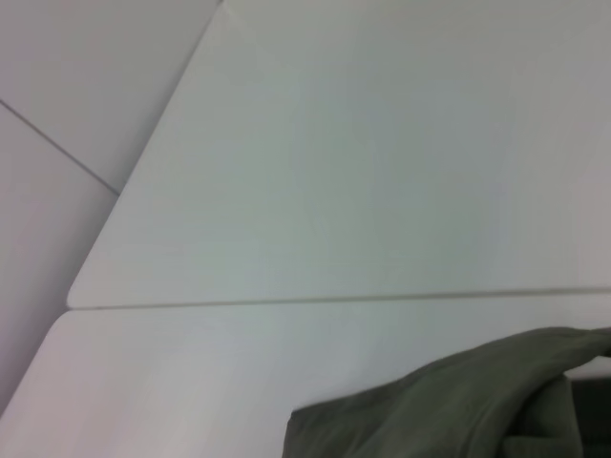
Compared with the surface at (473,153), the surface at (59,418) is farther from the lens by 11.8cm.
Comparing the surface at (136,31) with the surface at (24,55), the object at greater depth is the surface at (136,31).
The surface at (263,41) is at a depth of 78.4cm.
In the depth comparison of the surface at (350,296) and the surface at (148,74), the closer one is the surface at (350,296).
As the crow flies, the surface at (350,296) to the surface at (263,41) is 46.3cm.
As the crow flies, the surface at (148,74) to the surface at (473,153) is 55.0cm.
